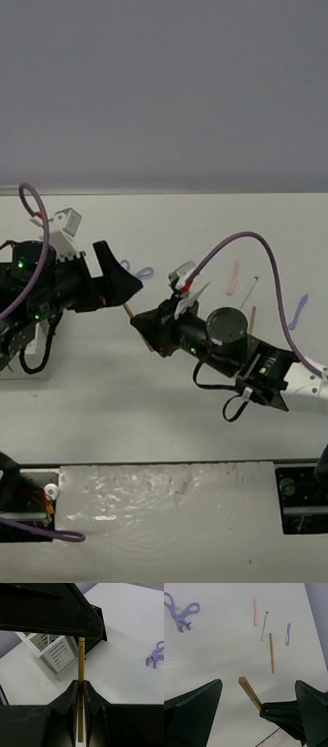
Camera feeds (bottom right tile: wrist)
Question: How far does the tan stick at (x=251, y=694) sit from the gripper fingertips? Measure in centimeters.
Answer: 2.0

